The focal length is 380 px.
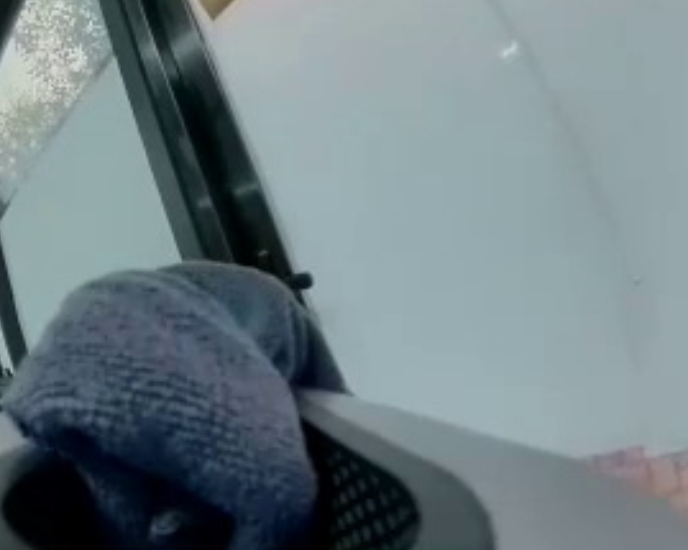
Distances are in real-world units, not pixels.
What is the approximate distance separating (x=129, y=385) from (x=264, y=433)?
31 mm

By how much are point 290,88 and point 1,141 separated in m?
1.63

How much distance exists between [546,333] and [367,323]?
0.24 meters

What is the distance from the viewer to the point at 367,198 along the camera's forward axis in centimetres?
54.6

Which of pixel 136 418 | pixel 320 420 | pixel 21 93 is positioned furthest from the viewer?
pixel 21 93

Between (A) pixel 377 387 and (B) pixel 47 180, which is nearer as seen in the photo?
(A) pixel 377 387

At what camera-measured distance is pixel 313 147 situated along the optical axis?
0.56 metres

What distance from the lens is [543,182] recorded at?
44.7 centimetres

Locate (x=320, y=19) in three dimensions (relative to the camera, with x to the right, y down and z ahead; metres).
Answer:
(-0.014, -0.366, 0.489)

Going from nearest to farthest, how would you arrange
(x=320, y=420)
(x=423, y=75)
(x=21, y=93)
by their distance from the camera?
(x=320, y=420) → (x=423, y=75) → (x=21, y=93)

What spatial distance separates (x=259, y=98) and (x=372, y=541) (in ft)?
2.00

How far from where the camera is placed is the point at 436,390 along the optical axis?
57.6cm

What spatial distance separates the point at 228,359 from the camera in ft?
0.27

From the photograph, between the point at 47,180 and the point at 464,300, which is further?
the point at 47,180

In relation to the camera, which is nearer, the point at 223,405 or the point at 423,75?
the point at 223,405

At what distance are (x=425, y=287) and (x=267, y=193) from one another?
0.932 feet

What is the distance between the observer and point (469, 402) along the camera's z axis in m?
0.56

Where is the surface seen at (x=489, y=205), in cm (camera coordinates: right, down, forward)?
(18.0, -7.9, 48.1)

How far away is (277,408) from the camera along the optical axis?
8.8cm

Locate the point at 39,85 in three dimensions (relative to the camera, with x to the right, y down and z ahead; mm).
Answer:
(-1025, -639, 938)

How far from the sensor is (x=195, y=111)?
60.9 cm

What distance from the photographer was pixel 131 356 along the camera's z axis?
7.0 centimetres

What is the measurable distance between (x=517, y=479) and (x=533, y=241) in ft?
1.47
